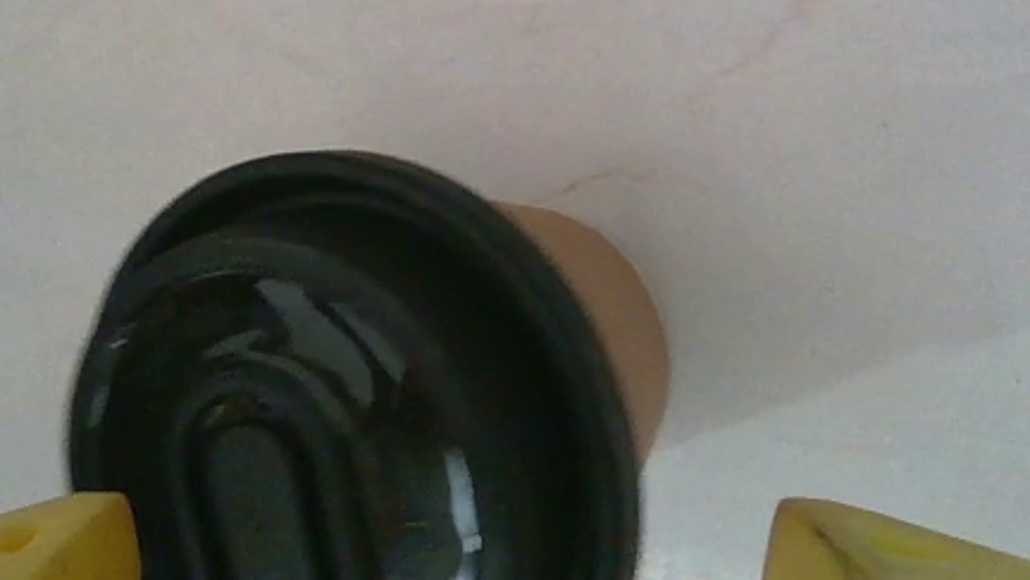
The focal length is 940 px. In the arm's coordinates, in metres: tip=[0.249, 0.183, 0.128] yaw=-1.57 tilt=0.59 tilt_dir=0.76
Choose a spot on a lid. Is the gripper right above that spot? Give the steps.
Lid: pixel (351, 459)
Spot straight below the gripper: (505, 496)
Gap right in the picture ≈ -0.018 m
Gap up in the picture ≈ 0.003 m
Picture right, in the arm's axes = (cos(yaw), sin(yaw)) = (cos(-1.57), sin(-1.57)) = (0.001, -1.000)
Picture up, in the arm's axes = (-sin(yaw), cos(yaw)) = (1.000, 0.001)
Move = gap right * picture right + gap up * picture up = -0.018 * (0.001, -1.000) + 0.003 * (1.000, 0.001) = (0.003, 0.018) m
New position = tip + move = (0.249, 0.183) + (0.003, 0.018) = (0.252, 0.201) m
Distance to move = sqrt(0.003^2 + 0.018^2) = 0.018 m
Lined up (within 0.02 m)? 0.018 < 0.02, so yes
